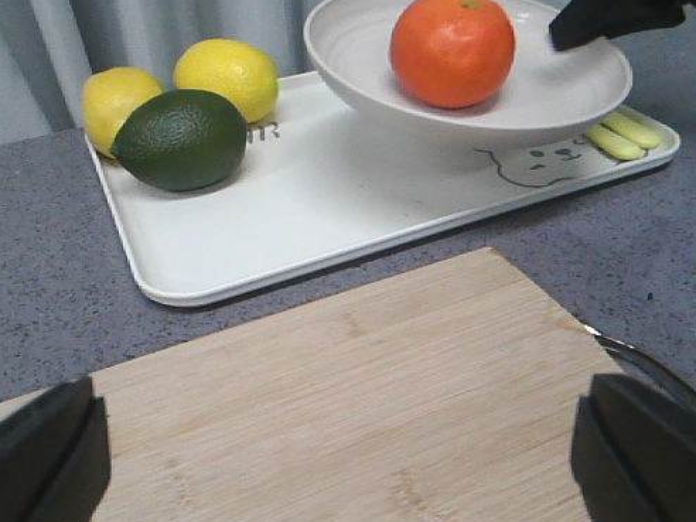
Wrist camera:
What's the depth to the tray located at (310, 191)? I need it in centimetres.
~46.4 cm
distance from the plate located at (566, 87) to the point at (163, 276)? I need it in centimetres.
~27.8 cm
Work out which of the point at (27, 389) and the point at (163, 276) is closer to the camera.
The point at (27, 389)
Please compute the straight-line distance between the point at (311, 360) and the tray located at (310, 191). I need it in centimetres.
~17.5 cm
